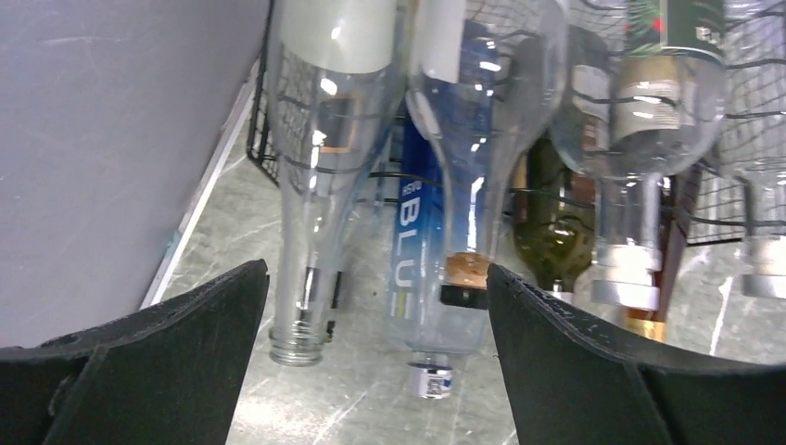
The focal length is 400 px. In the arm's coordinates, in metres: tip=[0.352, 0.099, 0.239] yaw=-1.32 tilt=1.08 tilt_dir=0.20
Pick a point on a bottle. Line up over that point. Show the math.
Bottle: pixel (552, 222)
Spot straight below the gripper: (363, 288)
Gap right in the picture: about 0.147 m
Gap up in the picture: about 0.050 m
Picture right, in the arm's axes = (cos(yaw), sin(yaw)) = (cos(-1.32), sin(-1.32)) = (0.248, -0.969)
Picture up, in the arm's axes = (-sin(yaw), cos(yaw)) = (0.969, 0.248)
Move = gap right * picture right + gap up * picture up = 0.147 * (0.248, -0.969) + 0.050 * (0.969, 0.248) = (0.085, -0.130) m
Goal = tip + move = (0.352, 0.099) + (0.085, -0.130) = (0.437, -0.031) m
Length of the move = sqrt(0.085^2 + (-0.130)^2) = 0.155 m
Lined up already (within 0.02 m)? 0.155 >= 0.02, so no
